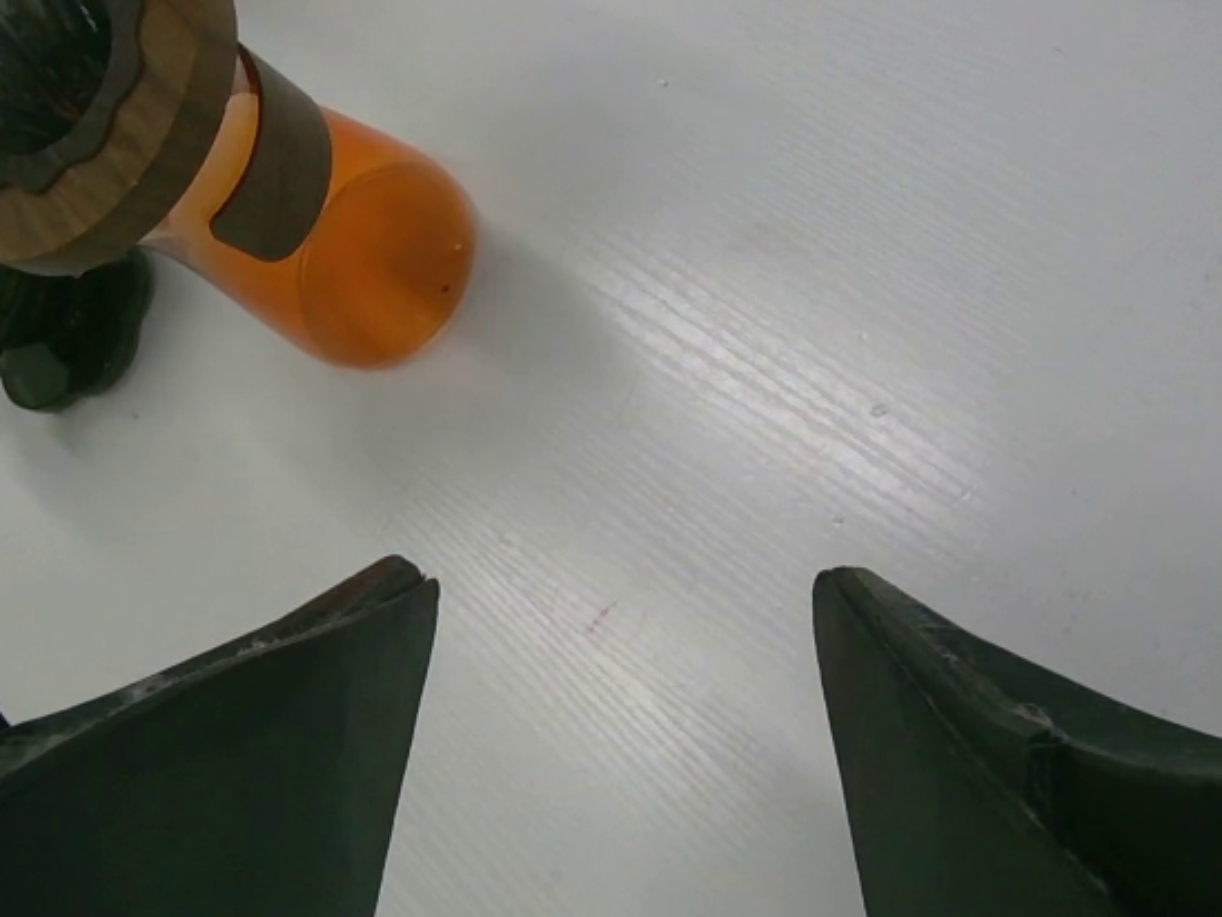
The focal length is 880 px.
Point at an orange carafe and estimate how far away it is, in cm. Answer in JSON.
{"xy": [377, 279], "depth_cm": 29.8}
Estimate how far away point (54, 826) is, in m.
0.054
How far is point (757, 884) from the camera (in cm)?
26.6
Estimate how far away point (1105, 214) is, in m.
0.261
